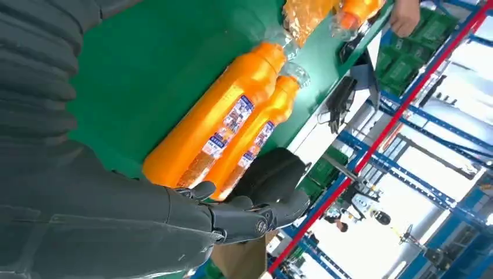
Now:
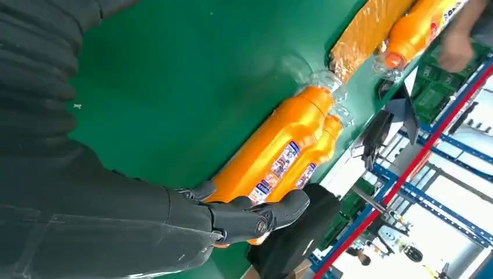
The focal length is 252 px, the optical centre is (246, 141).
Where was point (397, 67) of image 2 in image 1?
[352, 27]
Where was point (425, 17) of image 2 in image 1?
out of view
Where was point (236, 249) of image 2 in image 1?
hidden
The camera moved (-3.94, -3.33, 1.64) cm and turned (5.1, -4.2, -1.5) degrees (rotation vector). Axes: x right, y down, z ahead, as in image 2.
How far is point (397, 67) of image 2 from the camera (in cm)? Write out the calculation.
Same point in image 1: (352, 27)
Lens distortion: small
With the camera's turn undone = (352, 27) rotated by (-5.1, 4.2, 1.5) degrees = (373, 53)
Disparity in x = 373 − 397 = -24 px
Pixels from centre = 373 − 246 = 127 px
Depth = (focal length × move right − pixels from centre × move ahead) / disparity = (252 × (-3.94) − 127 × 1.64) / (-24) = (-992.88 − 208.28) / (-24) = -1201.16 / (-24) = 50.0 cm
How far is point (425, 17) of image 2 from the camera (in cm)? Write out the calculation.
Same point in image 1: out of view, so can't triangulate
Depth by eye ≈ 45.2 cm
